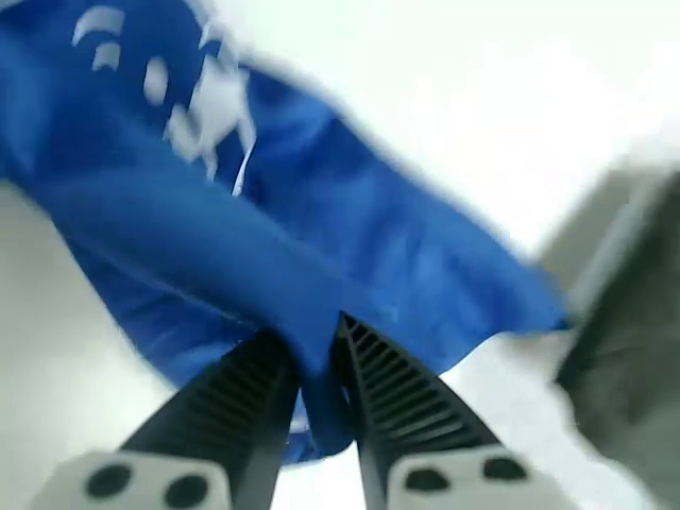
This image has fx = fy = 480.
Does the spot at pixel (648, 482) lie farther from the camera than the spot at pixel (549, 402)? No.
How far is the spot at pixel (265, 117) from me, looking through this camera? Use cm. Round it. 21
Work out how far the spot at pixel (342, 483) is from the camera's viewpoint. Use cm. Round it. 23
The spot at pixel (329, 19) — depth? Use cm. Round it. 24
